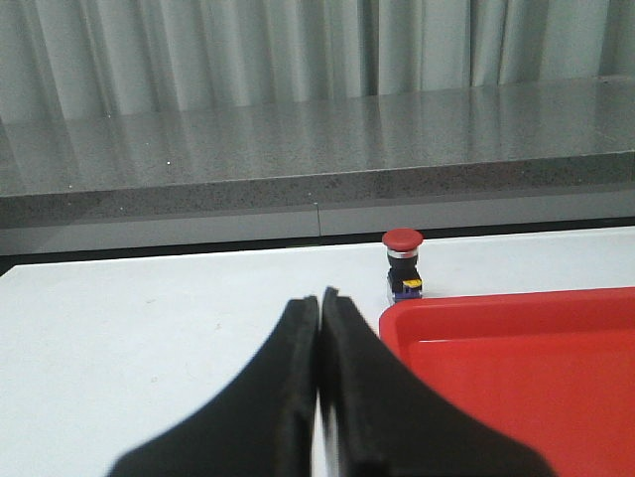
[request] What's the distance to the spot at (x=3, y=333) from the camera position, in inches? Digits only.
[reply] 19.9
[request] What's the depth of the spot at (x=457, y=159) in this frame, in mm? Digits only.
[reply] 603
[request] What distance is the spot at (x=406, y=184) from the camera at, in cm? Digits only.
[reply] 59.7
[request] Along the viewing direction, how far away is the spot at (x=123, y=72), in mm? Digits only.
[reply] 1136
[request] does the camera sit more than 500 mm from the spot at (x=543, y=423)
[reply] No
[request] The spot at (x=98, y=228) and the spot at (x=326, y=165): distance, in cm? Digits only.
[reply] 31.2
